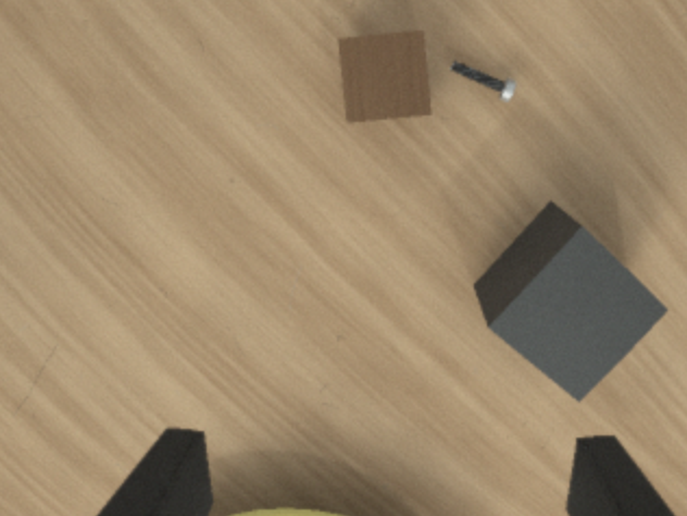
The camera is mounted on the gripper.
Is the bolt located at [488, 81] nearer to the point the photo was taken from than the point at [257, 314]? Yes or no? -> yes
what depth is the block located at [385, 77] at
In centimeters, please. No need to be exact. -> 21 centimeters, roughly.
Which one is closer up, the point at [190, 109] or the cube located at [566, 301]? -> The cube located at [566, 301], by the look of it.
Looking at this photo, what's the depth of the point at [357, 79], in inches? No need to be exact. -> That's 8 inches.
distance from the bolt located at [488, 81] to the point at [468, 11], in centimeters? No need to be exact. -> Approximately 3 centimeters.
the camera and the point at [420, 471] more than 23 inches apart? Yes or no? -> no
